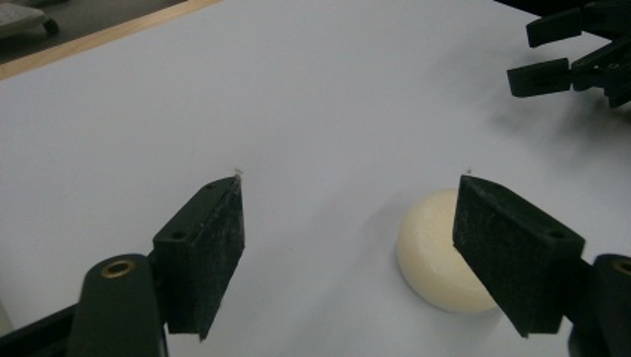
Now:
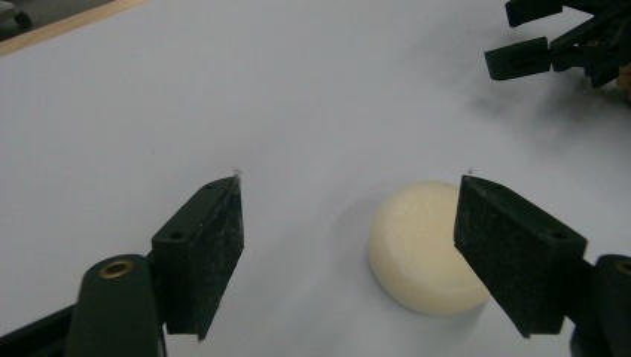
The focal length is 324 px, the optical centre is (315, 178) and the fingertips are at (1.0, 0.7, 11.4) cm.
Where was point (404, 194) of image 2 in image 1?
[431, 199]
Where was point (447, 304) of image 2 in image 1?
[473, 301]
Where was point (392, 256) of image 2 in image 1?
[422, 255]
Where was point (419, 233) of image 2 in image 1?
[447, 235]
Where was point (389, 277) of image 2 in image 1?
[417, 275]
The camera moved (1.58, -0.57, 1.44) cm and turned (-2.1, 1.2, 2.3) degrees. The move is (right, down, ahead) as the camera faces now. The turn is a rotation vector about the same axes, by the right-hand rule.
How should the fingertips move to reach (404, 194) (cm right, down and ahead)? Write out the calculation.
In image 1: (431, 199)
Lens distortion: small
With the camera's turn undone = (431, 199) rotated by (2.1, -1.2, -2.3) degrees = (424, 182)
Parallax in x = 424 − 404 = 20 px
Pixels from centre = 424 − 315 = 109 px
Depth = (focal length × move right − pixels from centre × move ahead) ÷ parallax = (324 × 1.58 − 109 × 1.44) ÷ 20 = (511.92 − 156.96) ÷ 20 = 354.96 ÷ 20 = 17.7 cm
Right of the camera = (x − centre x) × depth ÷ focal length = (404 − 315) × 17.7 ÷ 324 = 4.9 cm
Down from the camera = (y − centre y) × depth ÷ focal length = (194 − 178) × 17.7 ÷ 324 = 0.9 cm
From the fingertips = (right, down, depth) − fingertips = (4.9, 0.9, 17.7) − (1.0, 0.7, 11.4) = (3.9, 0.2, 6.3) cm
Would the fingertips close on that exact spot? no
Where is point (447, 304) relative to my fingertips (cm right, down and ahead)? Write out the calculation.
In image 1: (473, 301)
Lens distortion: small
With the camera's turn undone = (473, 301) rotated by (2.1, -1.2, -2.3) degrees = (467, 280)
Parallax in y = 280 − 304 = -24 px
Pixels from centre = 280 − 178 = 102 px
Depth = (focal length × move down − pixels from centre × move ahead) ÷ parallax = (324 × (-0.57) − 102 × 1.44) ÷ (-24) = (-184.68 − 146.88) ÷ (-24) = -331.56 ÷ (-24) = 13.8 cm
Right of the camera = (x − centre x) × depth ÷ focal length = (447 − 315) × 13.8 ÷ 324 = 5.6 cm
Down from the camera = (y − centre y) × depth ÷ focal length = (304 − 178) × 13.8 ÷ 324 = 5.4 cm
From the fingertips = (right, down, depth) − fingertips = (5.6, 5.4, 13.8) − (1.0, 0.7, 11.4) = (4.6, 4.7, 2.4) cm
Would the fingertips close on that exact spot? no
